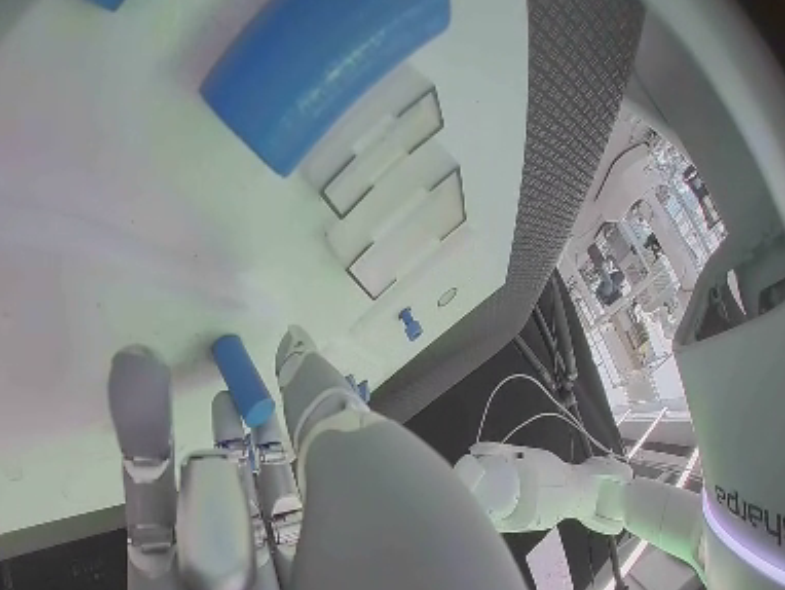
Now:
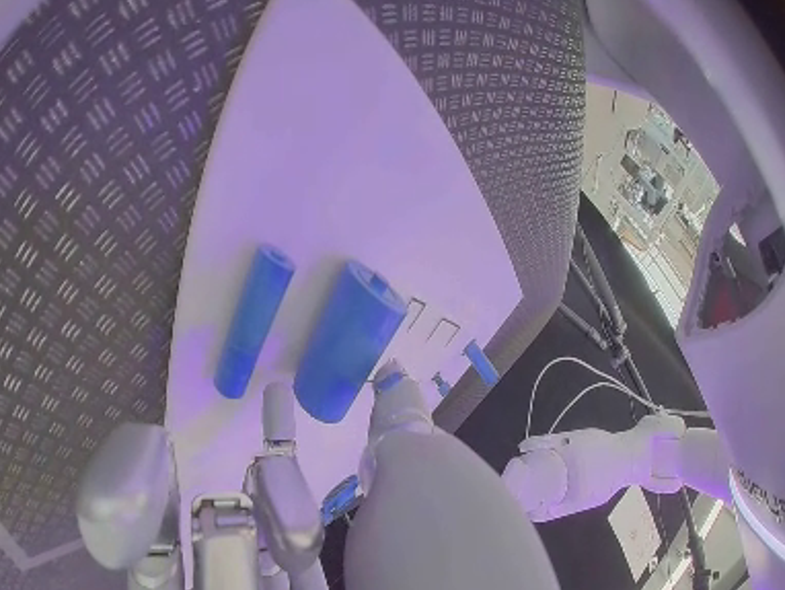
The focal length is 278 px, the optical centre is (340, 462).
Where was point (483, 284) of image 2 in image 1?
[489, 215]
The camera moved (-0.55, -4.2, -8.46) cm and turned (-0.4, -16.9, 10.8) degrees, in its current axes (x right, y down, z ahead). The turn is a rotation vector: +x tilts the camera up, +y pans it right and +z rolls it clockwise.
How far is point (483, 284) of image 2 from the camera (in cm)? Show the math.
Match in image 1: (489, 215)
Lens distortion: too large to triangulate
Depth ~ 20.2 cm
